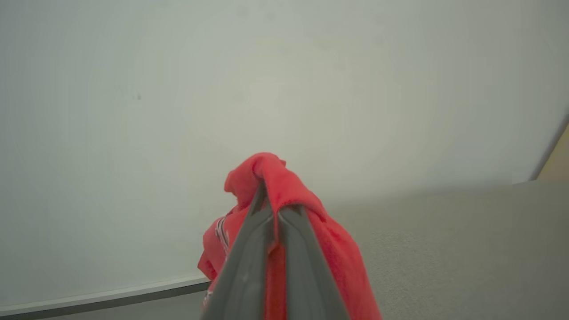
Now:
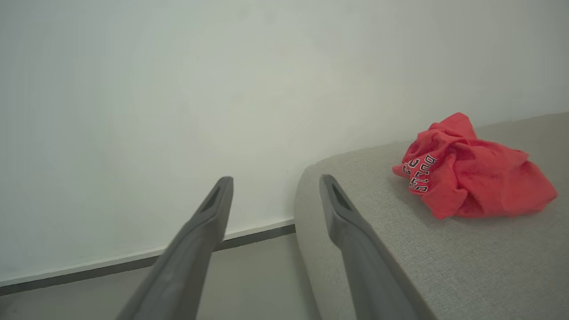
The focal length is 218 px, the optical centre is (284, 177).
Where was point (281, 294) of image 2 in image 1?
out of view
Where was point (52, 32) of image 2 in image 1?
out of view
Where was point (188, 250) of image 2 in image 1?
on the gripper
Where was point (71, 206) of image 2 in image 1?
out of view
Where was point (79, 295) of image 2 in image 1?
out of view
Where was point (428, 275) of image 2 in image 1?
out of view
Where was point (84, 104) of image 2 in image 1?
out of view
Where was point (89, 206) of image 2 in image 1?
out of view
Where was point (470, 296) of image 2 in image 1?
out of view
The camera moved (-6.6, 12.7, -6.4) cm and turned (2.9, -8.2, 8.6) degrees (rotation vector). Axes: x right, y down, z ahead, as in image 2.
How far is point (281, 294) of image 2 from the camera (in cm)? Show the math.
In image 1: out of view, so can't triangulate
Depth ~ 58.7 cm
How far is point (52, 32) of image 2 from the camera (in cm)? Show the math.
In image 1: out of view, so can't triangulate
Depth ~ 41.7 cm
